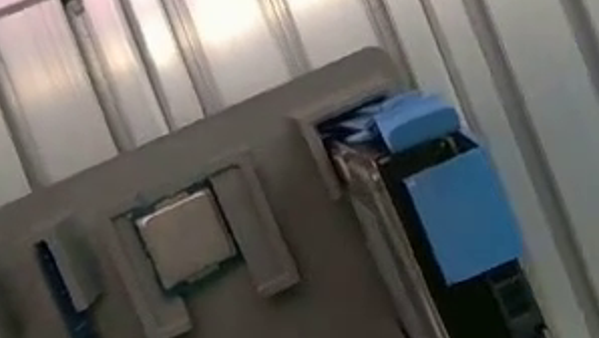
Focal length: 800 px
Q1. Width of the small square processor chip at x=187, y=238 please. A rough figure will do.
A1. Approximately 32 mm

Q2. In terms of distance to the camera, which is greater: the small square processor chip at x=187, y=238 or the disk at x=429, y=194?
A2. The small square processor chip

